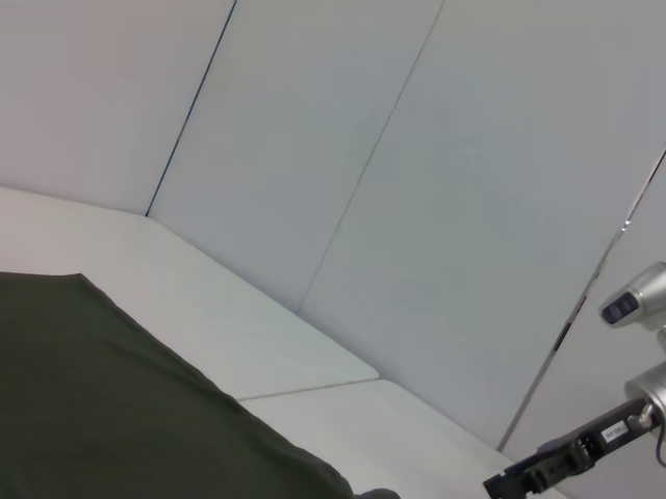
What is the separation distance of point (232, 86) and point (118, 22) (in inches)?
8.70

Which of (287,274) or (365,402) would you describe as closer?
(365,402)

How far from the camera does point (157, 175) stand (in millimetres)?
1174

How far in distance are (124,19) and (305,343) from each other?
574 millimetres

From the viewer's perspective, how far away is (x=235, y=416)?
0.597 metres

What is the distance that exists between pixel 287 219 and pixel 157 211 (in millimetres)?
280

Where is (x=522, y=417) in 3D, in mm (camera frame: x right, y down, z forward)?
(266, 222, 862)

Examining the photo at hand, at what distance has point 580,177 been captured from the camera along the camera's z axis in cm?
85.4

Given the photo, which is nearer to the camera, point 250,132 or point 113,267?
point 113,267

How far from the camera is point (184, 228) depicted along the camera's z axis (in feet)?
3.819

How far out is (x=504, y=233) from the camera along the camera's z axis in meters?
0.894

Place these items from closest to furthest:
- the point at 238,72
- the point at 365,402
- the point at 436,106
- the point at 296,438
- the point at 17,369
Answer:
the point at 17,369
the point at 296,438
the point at 365,402
the point at 436,106
the point at 238,72

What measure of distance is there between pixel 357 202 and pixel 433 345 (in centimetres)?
25.5

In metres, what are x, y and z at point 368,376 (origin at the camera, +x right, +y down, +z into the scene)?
(0.061, 0.176, 0.903)

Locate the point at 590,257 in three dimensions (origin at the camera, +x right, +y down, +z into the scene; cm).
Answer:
(34.8, 0.5, 84.0)

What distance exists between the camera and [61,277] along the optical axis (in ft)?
2.348

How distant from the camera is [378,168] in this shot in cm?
99.5

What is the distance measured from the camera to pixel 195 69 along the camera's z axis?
1130 mm

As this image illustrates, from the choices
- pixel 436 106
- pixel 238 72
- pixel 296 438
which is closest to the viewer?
pixel 296 438

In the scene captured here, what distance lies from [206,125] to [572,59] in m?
0.621

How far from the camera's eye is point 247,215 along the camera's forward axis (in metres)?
1.105

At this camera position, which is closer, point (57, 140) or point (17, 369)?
point (17, 369)

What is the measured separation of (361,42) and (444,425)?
60.5 centimetres
